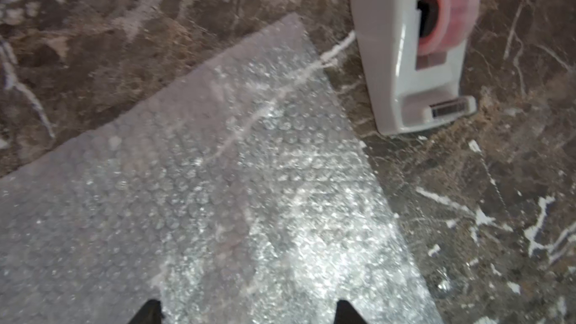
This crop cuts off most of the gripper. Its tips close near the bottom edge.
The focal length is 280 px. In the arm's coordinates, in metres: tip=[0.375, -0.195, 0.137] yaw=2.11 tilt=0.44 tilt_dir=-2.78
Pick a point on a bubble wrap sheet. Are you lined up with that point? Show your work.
Bubble wrap sheet: at (215, 206)
Where the gripper would land: (233, 218)
Error right in the picture ≈ -0.014 m
Error up in the picture ≈ 0.008 m
Picture right, in the arm's axes = (cos(yaw), sin(yaw)) = (cos(2.11), sin(2.11)) = (-0.513, 0.858)
Picture up, in the arm's axes = (-sin(yaw), cos(yaw)) = (-0.858, -0.513)
Move = error right × picture right + error up × picture up = -0.014 × (-0.513, 0.858) + 0.008 × (-0.858, -0.513) = (0.000, -0.016) m
Goal = tip + move = (0.375, -0.195) + (0.000, -0.016) = (0.375, -0.211) m
Length of the move = √(0.000² + (-0.016)²) = 0.016 m
Lined up (within 0.02 m)? 0.016 < 0.02, so yes
